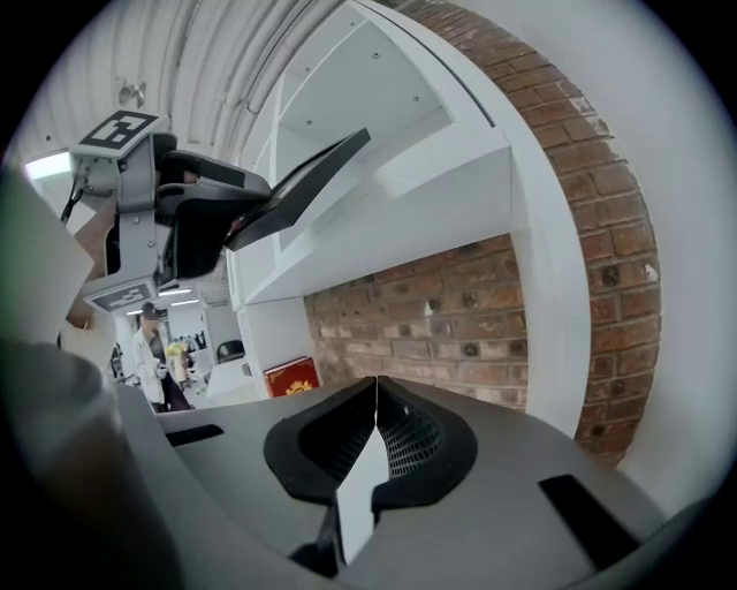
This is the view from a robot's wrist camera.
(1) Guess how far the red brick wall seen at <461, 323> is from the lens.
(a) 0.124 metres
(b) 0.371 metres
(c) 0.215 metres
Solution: b
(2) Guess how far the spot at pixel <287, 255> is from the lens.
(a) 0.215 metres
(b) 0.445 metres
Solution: a
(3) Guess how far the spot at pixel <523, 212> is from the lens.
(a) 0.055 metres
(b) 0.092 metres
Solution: b
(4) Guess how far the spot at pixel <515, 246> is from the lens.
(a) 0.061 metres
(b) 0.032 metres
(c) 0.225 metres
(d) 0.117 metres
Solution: c
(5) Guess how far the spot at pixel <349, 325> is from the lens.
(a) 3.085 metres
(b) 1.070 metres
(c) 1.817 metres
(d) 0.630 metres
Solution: d
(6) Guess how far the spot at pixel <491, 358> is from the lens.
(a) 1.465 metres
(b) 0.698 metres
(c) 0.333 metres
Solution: c
